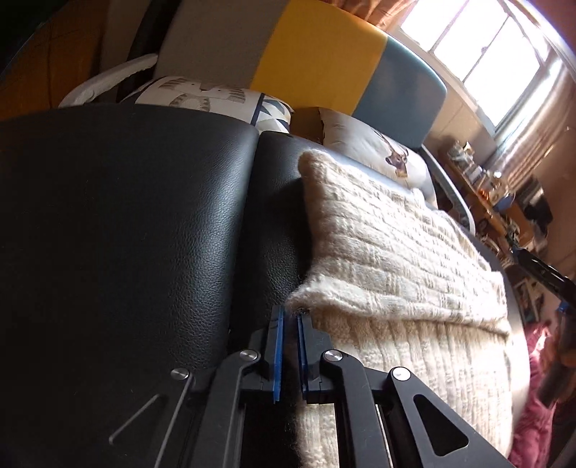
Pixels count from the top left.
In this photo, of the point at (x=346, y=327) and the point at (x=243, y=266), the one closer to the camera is the point at (x=346, y=327).
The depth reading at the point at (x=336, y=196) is 16.3 centimeters.
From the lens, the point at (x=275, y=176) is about 21.2 centimeters away.
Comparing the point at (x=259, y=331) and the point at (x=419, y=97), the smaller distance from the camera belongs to the point at (x=259, y=331).
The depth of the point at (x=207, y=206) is 16.3 centimeters.
